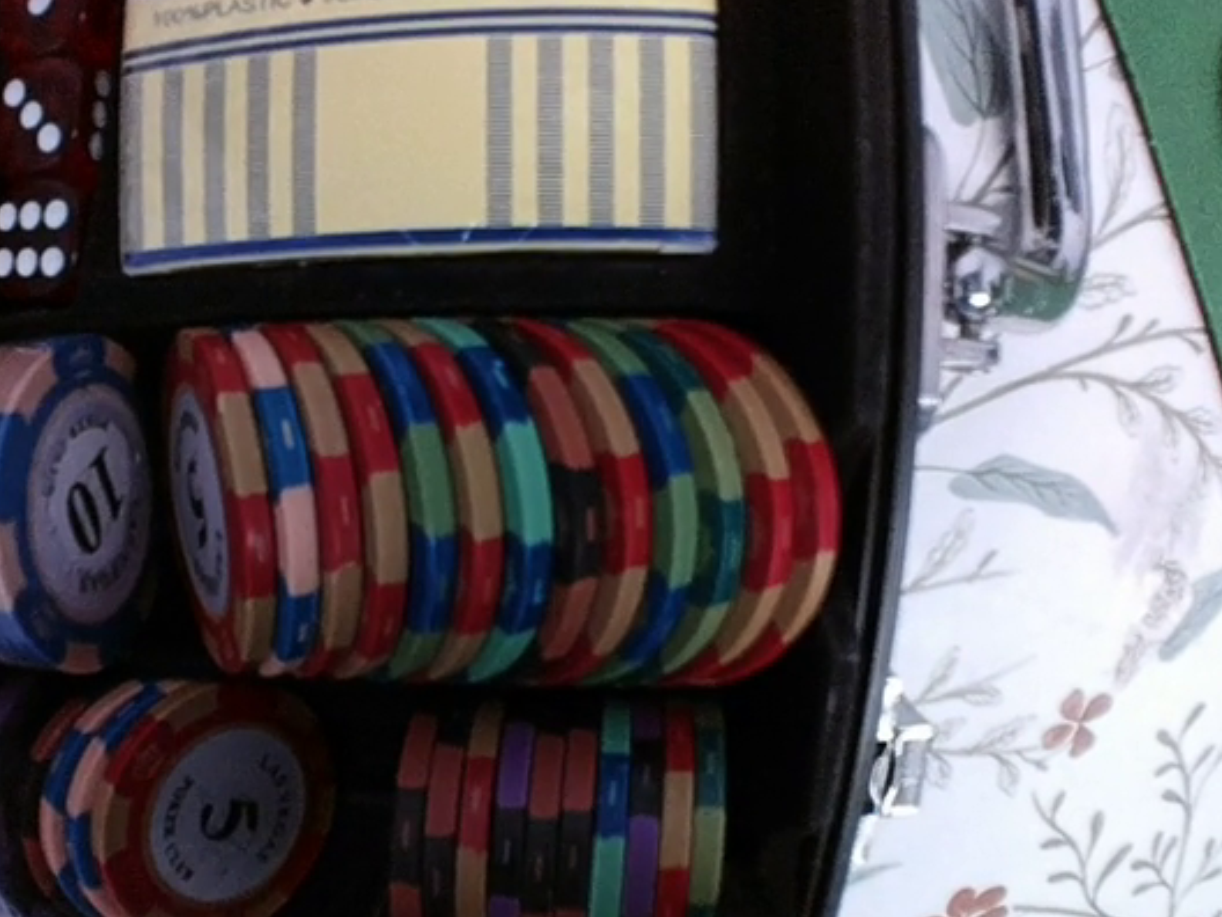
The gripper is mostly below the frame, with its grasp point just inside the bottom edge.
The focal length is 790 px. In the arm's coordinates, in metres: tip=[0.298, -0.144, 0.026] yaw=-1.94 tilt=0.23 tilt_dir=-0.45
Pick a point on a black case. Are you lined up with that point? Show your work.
Black case: pixel (813, 269)
Where the gripper would land: (558, 889)
Offset right in the image ≈ 0.025 m
Offset up in the image ≈ 0.076 m
Image right, in the arm's axes = (cos(yaw), sin(yaw)) = (cos(-1.94), sin(-1.94)) = (-0.361, -0.933)
Image up, in the arm's axes = (-sin(yaw), cos(yaw)) = (0.933, -0.361)
Move = offset right × image right + offset up × image up = 0.025 × (-0.361, -0.933) + 0.076 × (0.933, -0.361) = (0.062, -0.051) m
New position = tip + move = (0.298, -0.144) + (0.062, -0.051) = (0.360, -0.195) m
Distance to move = √(0.062² + (-0.051)²) = 0.080 m
Lined up (within 0.02 m)? 0.080 ≥ 0.02, so no
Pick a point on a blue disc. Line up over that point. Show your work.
Blue disc: pixel (501, 397)
Where the gripper would land: (558, 889)
Offset right in the image ≈ -0.005 m
Offset up in the image ≈ 0.063 m
Image right, in the arm's axes = (cos(yaw), sin(yaw)) = (cos(-1.94), sin(-1.94)) = (-0.361, -0.933)
Image up, in the arm's axes = (-sin(yaw), cos(yaw)) = (0.933, -0.361)
Move = offset right × image right + offset up × image up = -0.005 × (-0.361, -0.933) + 0.063 × (0.933, -0.361) = (0.061, -0.018) m
New position = tip + move = (0.298, -0.144) + (0.061, -0.018) = (0.359, -0.162) m
Distance to move = √(0.061² + (-0.018)²) = 0.064 m
Lined up before moving (within 0.02 m)? 0.064 ≥ 0.02, so no
